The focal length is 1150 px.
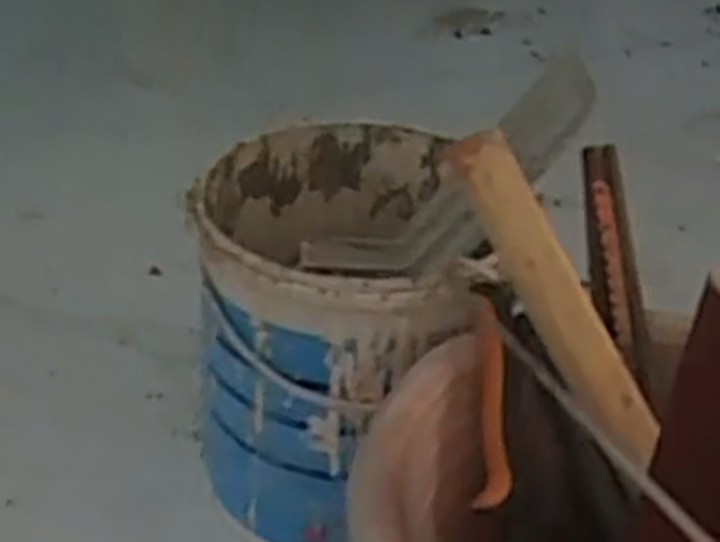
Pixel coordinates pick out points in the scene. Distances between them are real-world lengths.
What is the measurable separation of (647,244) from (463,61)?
15.31 inches

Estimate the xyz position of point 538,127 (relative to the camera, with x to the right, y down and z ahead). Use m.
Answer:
(0.088, -0.071, 0.566)

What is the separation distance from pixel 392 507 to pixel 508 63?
84.9 cm

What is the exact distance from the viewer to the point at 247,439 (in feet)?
1.998

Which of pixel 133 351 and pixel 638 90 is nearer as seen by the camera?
pixel 133 351

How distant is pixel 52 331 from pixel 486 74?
593 mm

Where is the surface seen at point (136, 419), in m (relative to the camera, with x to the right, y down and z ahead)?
(-0.142, 0.094, 0.733)

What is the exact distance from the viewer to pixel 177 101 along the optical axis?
1.261m

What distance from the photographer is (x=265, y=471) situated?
0.613 metres

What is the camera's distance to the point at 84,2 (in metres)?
1.336

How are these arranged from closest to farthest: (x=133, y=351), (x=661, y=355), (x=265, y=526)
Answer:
(x=661, y=355)
(x=265, y=526)
(x=133, y=351)

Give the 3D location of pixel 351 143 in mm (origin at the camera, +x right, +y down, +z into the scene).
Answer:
(-5, -75, 676)

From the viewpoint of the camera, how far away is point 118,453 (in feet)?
2.317

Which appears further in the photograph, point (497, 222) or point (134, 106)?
point (134, 106)

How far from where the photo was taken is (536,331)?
0.507 metres

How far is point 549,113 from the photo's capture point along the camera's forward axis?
56.9 cm

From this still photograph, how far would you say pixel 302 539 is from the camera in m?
0.628

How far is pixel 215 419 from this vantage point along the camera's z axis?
623mm

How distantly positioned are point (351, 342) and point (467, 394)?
6.0cm

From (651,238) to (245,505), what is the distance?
1.506 ft

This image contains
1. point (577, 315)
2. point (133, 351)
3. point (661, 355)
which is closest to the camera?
point (577, 315)

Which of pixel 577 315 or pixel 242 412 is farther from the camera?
pixel 242 412

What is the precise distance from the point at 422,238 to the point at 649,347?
137 mm
